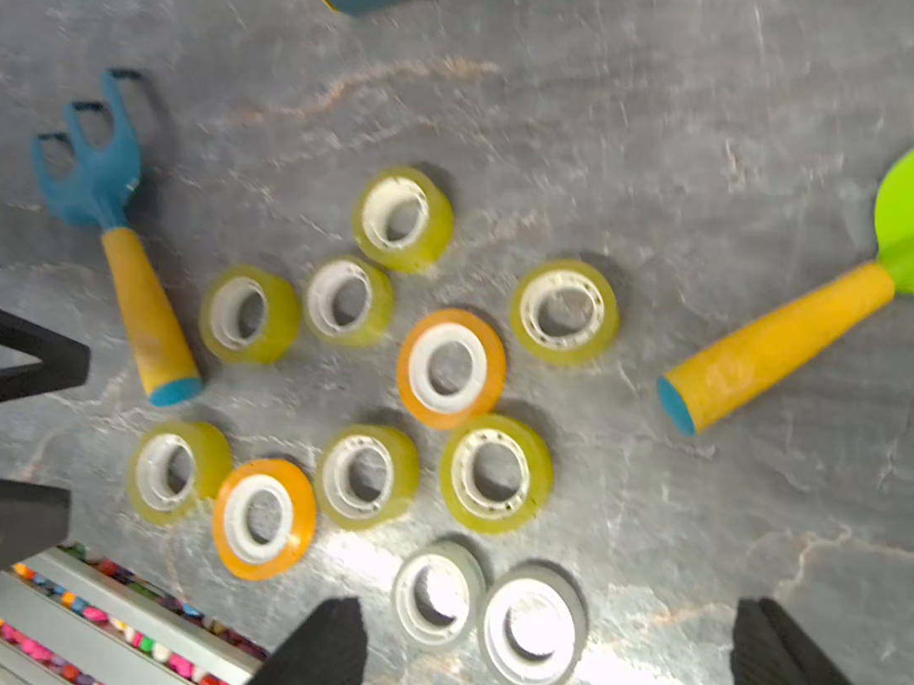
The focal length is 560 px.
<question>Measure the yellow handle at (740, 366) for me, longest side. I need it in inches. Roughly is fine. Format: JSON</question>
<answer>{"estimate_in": 4}</answer>
